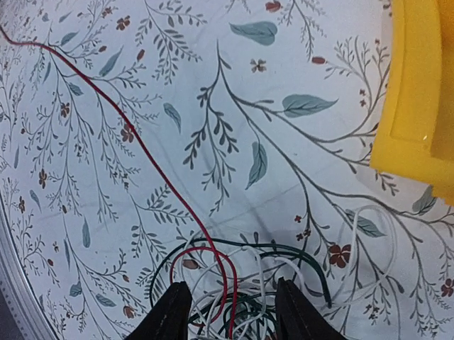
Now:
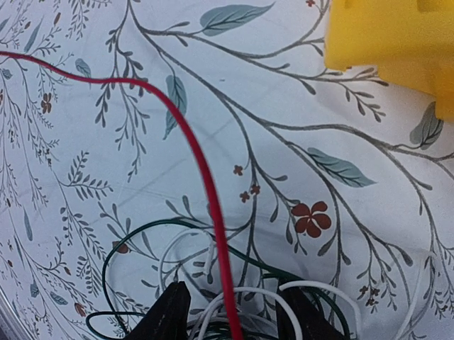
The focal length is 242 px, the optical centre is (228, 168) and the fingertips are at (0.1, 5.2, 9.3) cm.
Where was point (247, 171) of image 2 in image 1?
[304, 220]
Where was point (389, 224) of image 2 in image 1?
[391, 264]
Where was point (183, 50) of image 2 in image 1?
[267, 124]
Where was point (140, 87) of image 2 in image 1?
[229, 145]
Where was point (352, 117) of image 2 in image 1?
[377, 191]
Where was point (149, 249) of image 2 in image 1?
[217, 268]
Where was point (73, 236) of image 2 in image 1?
[141, 251]
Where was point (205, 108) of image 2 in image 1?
[280, 172]
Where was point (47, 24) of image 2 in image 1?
[128, 57]
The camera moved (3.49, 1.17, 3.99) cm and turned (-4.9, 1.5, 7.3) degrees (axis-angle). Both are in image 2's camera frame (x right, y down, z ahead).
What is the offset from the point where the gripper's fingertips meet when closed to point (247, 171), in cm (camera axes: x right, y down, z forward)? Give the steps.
Match in image 1: (304, 220)
Lens distortion: too large to triangulate
Depth ≈ 9.4 cm
Right of the camera = (x - centre x) · depth / focal length = (247 - 228) · 9.4 / 242 = 0.7 cm
Down from the camera = (y - centre y) · depth / focal length = (171 - 168) · 9.4 / 242 = 0.1 cm
Offset = (right, down, depth) - fingertips = (0.7, 0.1, 9.4) - (0.1, 5.2, 9.3) = (0.6, -5.1, 0.1) cm
If I closed now, would that point be between the fingertips? no
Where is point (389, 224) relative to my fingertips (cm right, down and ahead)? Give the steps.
Match in image 1: (391, 264)
Lens distortion: too large to triangulate
Depth ≈ 8.2 cm
Right of the camera ≈ 6.6 cm
Down from the camera ≈ 2.3 cm
Offset = (right, down, depth) - fingertips = (6.6, 2.3, 8.2) - (0.1, 5.2, 9.3) = (6.5, -2.9, -1.1) cm
If I closed now, would that point be between the fingertips? no
